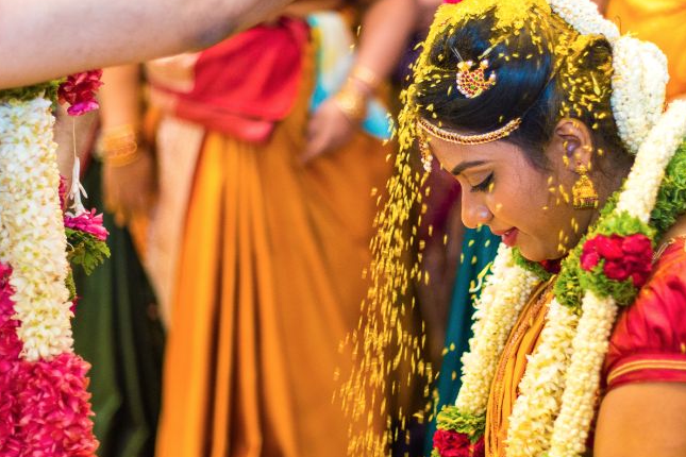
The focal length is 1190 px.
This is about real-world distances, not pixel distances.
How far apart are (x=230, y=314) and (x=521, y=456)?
6.68 ft

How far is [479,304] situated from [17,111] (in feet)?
3.47

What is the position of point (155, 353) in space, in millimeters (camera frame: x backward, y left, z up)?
(-4579, 713, -476)

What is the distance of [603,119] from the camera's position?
214 cm

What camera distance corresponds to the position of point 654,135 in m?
2.11

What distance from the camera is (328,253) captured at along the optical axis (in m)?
4.11

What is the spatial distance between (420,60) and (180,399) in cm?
220

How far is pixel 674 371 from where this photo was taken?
1874mm

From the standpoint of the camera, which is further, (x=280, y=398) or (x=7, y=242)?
(x=280, y=398)

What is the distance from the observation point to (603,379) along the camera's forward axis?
2063 mm

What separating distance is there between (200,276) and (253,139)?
50 centimetres

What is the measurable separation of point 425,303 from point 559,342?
2282 millimetres

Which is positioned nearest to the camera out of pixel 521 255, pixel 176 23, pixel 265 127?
pixel 176 23

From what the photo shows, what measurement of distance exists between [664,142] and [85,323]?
2.89 m

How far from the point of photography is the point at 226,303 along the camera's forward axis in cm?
403

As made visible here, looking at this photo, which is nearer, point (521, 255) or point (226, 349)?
point (521, 255)

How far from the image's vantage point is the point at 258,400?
4059 mm

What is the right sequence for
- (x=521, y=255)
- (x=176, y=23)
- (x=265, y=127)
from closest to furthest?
1. (x=176, y=23)
2. (x=521, y=255)
3. (x=265, y=127)

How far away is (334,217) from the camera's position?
4.12m

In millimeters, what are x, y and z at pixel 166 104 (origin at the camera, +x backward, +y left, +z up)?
(-4095, 604, 424)

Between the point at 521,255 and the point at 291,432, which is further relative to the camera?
the point at 291,432

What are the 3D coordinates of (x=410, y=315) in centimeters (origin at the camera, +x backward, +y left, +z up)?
(-443, -25, -32)

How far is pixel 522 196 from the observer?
7.08 feet
